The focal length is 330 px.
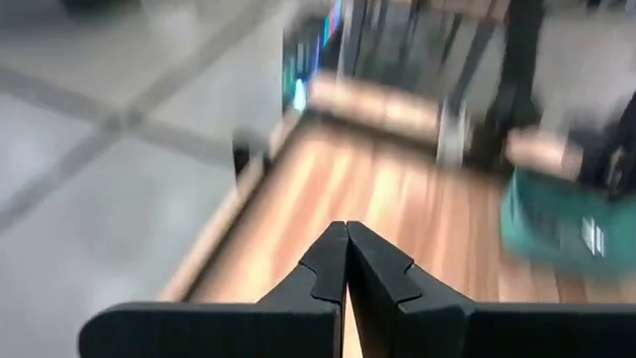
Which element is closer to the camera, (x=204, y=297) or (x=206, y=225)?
(x=204, y=297)

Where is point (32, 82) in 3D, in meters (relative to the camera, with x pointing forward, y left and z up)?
(2.167, 1.897, 0.640)

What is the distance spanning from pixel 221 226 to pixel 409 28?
2553 mm

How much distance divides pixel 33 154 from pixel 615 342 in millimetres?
2312

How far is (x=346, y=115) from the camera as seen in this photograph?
73.3cm

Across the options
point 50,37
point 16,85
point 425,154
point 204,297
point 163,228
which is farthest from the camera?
point 50,37

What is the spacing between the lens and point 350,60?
1.717m

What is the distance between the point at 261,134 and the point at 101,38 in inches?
69.82

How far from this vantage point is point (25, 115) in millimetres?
1949

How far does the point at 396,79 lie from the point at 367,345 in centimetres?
242.9

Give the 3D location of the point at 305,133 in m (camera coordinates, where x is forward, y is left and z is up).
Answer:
(0.700, 0.027, 0.097)

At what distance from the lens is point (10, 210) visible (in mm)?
1503

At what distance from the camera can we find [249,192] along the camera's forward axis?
0.566 metres

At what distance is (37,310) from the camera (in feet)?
4.011

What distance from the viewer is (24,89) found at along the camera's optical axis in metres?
2.112

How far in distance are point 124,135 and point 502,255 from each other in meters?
2.011

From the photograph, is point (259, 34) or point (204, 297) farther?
point (259, 34)

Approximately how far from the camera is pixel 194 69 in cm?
242.4

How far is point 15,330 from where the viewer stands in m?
1.172

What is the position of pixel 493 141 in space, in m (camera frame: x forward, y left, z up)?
(0.582, -0.314, 0.067)

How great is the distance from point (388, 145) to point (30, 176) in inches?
73.24

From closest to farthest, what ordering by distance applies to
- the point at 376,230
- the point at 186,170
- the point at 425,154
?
the point at 376,230
the point at 425,154
the point at 186,170

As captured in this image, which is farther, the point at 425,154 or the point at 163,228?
the point at 163,228
